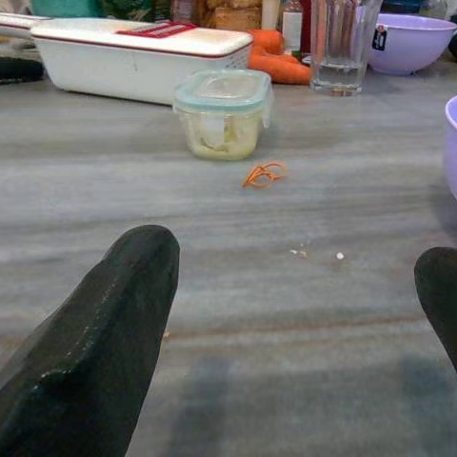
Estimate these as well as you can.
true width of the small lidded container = 0.066 metres
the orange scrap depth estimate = 0.275 metres
